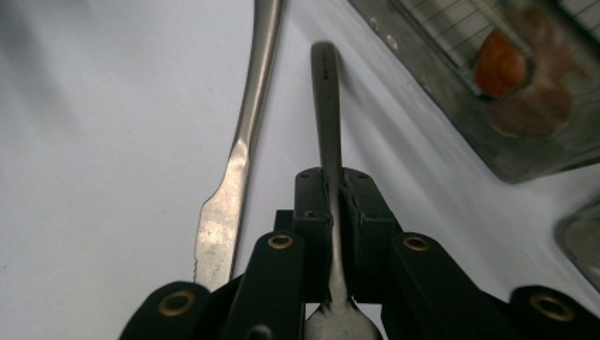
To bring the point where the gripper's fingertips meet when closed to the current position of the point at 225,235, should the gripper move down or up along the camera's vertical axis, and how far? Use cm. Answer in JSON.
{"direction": "down", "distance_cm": 2.5}

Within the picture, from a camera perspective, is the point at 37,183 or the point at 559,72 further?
the point at 37,183

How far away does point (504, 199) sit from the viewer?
138mm

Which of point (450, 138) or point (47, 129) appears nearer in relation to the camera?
point (450, 138)

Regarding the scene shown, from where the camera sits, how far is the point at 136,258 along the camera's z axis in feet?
0.500

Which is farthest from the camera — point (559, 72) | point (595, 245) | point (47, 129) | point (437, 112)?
point (47, 129)

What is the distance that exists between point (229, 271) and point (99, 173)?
0.090 meters

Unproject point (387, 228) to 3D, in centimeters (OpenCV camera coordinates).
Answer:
(2.0, 1.4, 7.1)

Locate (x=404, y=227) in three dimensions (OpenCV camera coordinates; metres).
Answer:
(0.048, 0.026, 0.141)

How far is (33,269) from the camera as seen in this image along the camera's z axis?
0.157 meters

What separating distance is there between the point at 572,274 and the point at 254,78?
0.171 m

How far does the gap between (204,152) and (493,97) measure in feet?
0.429

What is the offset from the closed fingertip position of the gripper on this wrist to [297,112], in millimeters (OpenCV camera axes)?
(-10, -36, 46)

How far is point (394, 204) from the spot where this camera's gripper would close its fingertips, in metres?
0.048

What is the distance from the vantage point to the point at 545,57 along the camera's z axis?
0.278ft

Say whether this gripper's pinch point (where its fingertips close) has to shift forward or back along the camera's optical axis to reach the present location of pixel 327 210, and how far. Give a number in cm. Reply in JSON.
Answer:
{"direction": "back", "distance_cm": 3.4}

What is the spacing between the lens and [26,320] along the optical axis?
15.2 centimetres

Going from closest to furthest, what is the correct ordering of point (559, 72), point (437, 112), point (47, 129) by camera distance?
point (559, 72)
point (437, 112)
point (47, 129)

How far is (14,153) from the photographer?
0.173 metres

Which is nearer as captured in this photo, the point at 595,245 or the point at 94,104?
the point at 595,245

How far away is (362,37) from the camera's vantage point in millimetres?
163

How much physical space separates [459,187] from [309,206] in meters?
0.095

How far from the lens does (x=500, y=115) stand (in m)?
0.116

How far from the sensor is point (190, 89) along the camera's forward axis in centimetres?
16.8

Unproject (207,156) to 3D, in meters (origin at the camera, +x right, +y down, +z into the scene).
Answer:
(-0.048, -0.007, 0.159)

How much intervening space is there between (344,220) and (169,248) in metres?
0.104

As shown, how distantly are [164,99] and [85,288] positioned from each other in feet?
0.342
